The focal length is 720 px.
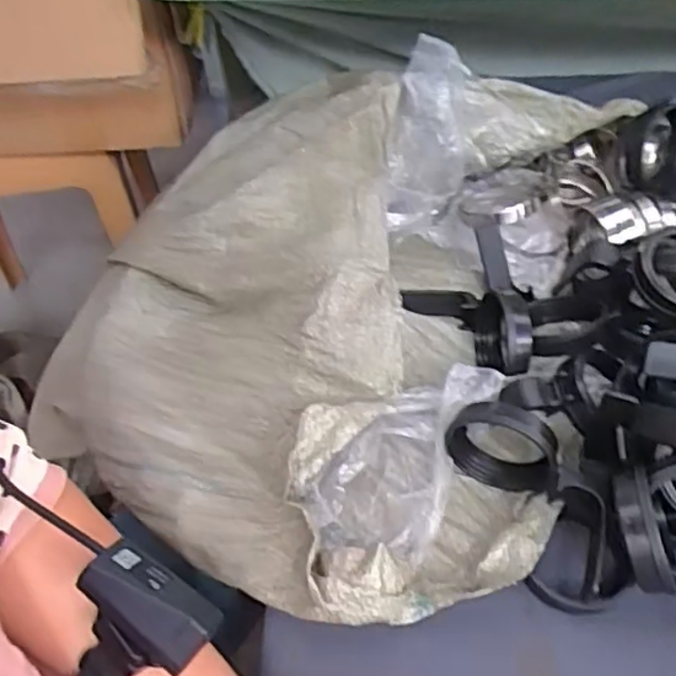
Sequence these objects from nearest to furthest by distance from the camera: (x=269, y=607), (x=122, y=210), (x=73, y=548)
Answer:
(x=73, y=548) < (x=269, y=607) < (x=122, y=210)

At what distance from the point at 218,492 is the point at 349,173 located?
0.885 feet

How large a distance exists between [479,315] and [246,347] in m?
0.184

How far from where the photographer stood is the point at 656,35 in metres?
0.894

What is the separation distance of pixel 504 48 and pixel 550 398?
1.875 feet

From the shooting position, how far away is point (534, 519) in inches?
17.65

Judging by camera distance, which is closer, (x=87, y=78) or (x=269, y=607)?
(x=269, y=607)

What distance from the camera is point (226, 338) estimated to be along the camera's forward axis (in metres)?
0.563

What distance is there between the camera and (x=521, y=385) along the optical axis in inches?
18.99

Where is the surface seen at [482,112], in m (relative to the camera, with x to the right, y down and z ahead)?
(0.130, -0.203, 0.646)

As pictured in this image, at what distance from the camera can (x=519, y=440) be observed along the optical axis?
517 millimetres

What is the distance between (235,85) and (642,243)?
20.61 inches

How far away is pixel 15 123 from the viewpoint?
867mm

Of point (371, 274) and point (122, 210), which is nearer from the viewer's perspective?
point (371, 274)

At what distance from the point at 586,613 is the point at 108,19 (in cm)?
61.4

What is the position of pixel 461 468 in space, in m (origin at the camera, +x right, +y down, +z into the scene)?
(0.085, 0.090, 0.492)

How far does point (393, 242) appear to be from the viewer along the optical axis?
0.627 m

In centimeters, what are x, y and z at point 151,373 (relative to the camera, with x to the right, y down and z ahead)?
(-14.3, 2.7, 55.2)

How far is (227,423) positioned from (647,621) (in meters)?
0.302

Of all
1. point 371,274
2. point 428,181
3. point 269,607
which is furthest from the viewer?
point 428,181

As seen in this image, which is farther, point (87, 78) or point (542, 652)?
point (87, 78)

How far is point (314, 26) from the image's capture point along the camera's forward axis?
814 mm

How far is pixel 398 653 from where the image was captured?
0.423m
